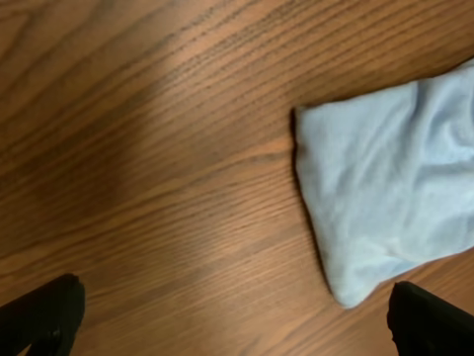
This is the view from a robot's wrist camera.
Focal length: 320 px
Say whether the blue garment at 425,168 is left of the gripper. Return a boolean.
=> False
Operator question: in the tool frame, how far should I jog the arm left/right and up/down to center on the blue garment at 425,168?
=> Right: 14.9 centimeters, then down: 3.2 centimeters.
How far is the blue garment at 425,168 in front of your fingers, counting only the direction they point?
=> Around 16.0 centimeters.
